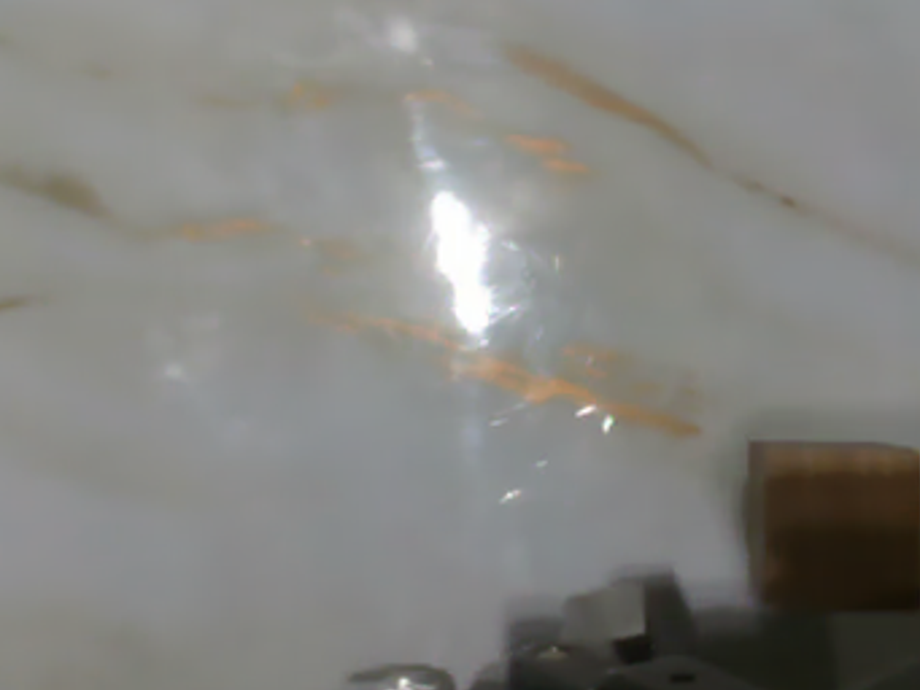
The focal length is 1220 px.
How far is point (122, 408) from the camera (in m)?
0.257
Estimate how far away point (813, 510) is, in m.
0.229
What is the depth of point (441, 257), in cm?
26.0
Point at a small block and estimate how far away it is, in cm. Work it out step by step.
Pixel: (832, 516)
Edges: (836, 443), (836, 610)
Span in the image = 610 - 443 = 167 px
Real span ≈ 3.1 cm
Depth = focal length × real span / span in the image = 1220 × 3.1 / 167 = 22.6 cm
